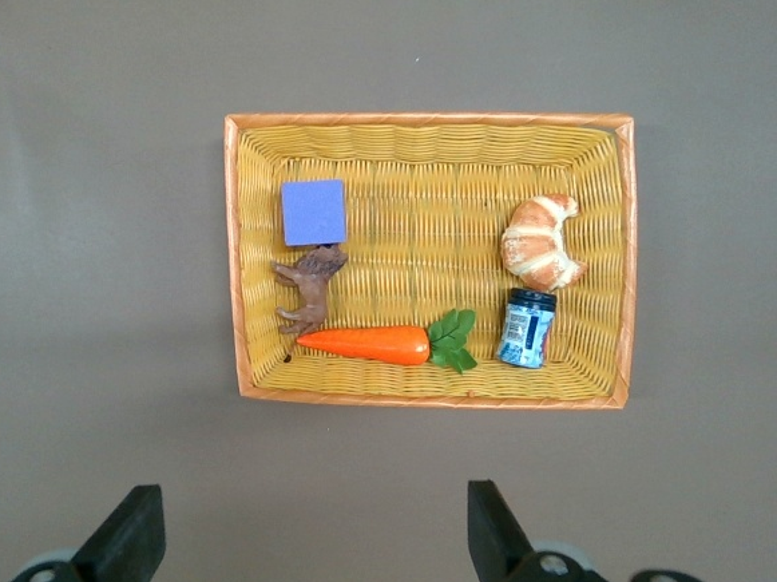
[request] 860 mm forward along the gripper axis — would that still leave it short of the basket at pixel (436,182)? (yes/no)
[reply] no
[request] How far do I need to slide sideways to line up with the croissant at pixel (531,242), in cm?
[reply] right: 19.3 cm
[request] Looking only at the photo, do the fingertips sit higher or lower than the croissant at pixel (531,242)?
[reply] lower
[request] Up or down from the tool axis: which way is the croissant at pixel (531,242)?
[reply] up
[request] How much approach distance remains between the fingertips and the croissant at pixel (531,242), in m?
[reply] 0.362 m
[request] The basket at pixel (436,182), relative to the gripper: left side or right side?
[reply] right
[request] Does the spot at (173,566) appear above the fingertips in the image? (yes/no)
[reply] no
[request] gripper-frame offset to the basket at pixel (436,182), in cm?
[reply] right: 10.6 cm, up: 14.1 cm and forward: 41.1 cm
